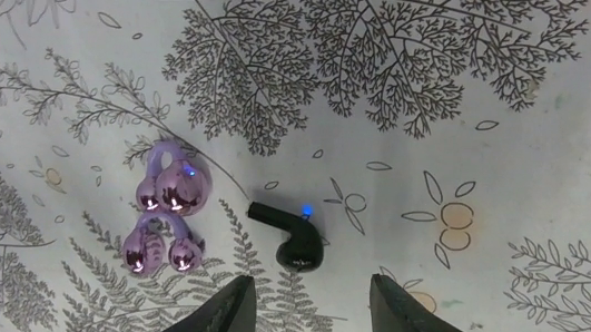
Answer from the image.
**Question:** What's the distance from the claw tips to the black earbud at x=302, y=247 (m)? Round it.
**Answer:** 0.02 m.

